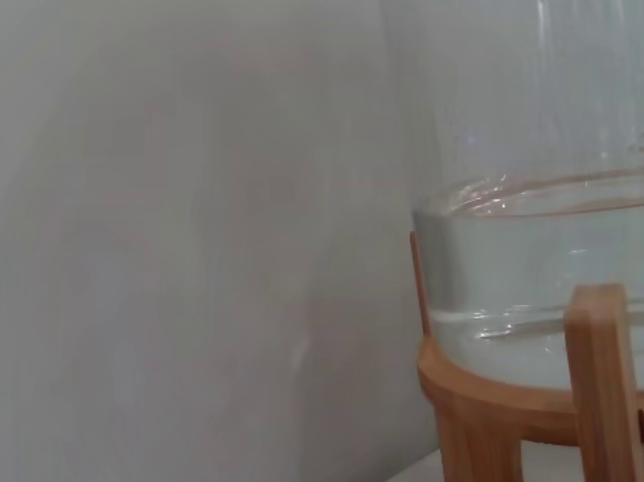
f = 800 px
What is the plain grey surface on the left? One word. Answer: wall
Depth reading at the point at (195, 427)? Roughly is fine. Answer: 38 cm
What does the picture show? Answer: A clear container partly filled with clear liquid sits in a brown wooden stand beside a plain grey wall.
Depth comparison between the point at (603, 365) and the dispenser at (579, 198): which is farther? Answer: The dispenser at (579, 198)
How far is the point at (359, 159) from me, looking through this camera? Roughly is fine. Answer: 44 cm
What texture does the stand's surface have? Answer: smooth wood grain
